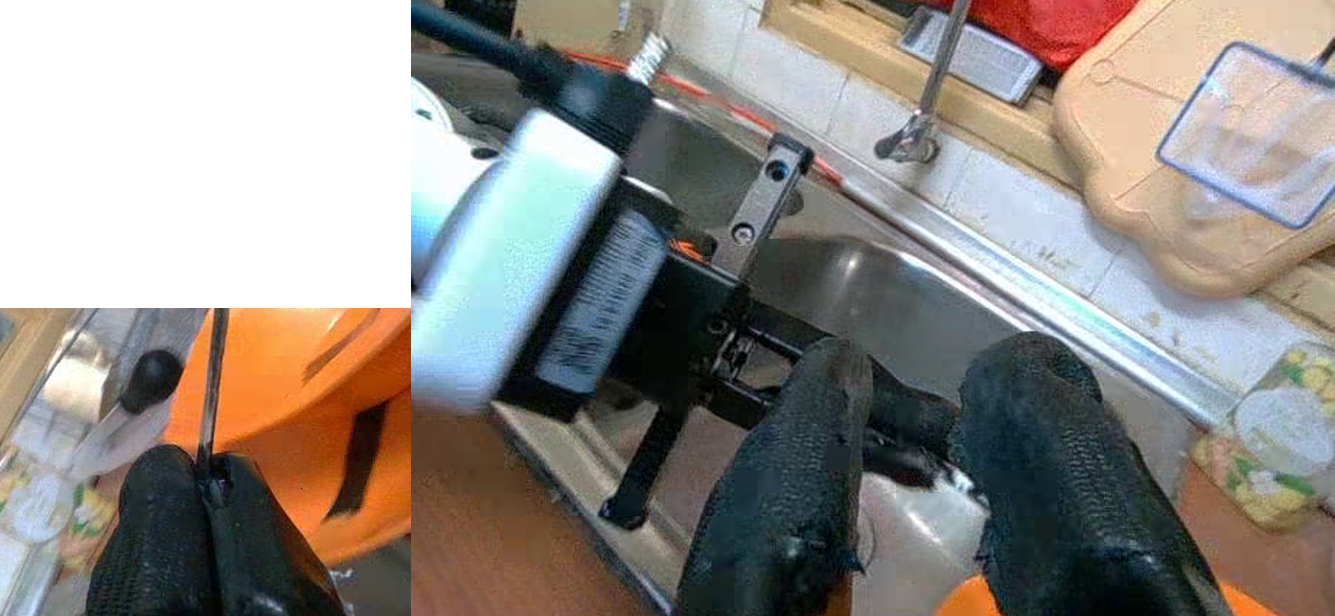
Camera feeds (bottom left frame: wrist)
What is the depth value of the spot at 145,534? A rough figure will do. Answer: 7cm.
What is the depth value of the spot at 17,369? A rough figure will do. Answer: 64cm.
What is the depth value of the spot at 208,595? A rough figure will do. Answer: 6cm.
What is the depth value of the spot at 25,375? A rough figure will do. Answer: 64cm.
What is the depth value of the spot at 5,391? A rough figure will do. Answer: 61cm.
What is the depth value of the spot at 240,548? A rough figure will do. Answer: 7cm.
